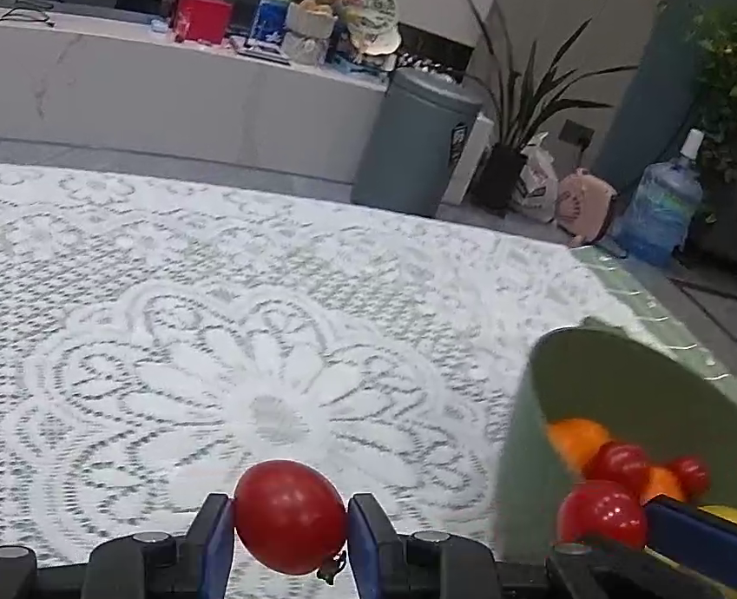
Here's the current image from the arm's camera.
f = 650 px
Roughly how far is the grey bin at <421, 142> from the green bowl at <720, 411> in the actual scene (inches)? Just the number.
Answer: 55.4
Where along the depth axis is the green bowl at <720, 411>, counting from the camera (inches)? Just the number.
Answer: 13.7
Checking: how far is point <3, 115> from my camera right now (inches)? Just the number.
Answer: 54.8
